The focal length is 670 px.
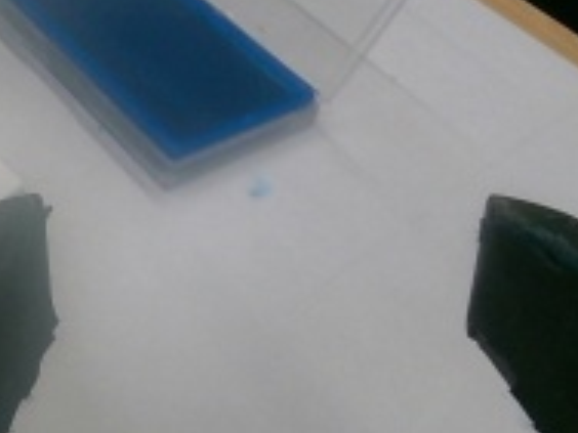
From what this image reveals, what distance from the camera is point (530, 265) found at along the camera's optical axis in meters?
0.090

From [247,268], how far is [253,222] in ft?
0.076

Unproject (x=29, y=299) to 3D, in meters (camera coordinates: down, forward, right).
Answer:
(0.011, 0.085, -0.034)

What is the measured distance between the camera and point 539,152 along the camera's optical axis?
352 millimetres

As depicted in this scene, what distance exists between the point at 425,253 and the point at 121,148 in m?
0.125

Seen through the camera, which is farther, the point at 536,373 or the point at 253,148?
the point at 253,148

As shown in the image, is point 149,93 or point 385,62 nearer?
point 149,93

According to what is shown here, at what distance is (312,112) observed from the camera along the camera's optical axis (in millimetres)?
293

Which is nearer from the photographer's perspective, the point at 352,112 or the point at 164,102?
the point at 164,102

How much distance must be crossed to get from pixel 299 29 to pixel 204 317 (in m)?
0.199

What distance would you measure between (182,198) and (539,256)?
17.3 centimetres

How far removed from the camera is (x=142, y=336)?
0.200 m

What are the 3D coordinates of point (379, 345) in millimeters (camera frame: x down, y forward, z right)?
(44, 230, 30)

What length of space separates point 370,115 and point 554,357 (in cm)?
24.9

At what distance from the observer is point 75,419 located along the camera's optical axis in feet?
0.574

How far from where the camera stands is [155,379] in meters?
0.192

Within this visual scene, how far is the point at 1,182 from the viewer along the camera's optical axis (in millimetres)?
220

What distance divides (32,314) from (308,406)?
0.437 ft

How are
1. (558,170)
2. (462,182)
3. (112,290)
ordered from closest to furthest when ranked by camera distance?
(112,290) < (462,182) < (558,170)

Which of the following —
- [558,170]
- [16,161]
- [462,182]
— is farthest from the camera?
[558,170]

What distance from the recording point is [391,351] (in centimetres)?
23.0

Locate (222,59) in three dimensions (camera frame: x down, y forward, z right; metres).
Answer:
(-0.068, 0.287, -0.029)

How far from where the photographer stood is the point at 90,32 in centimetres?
27.0
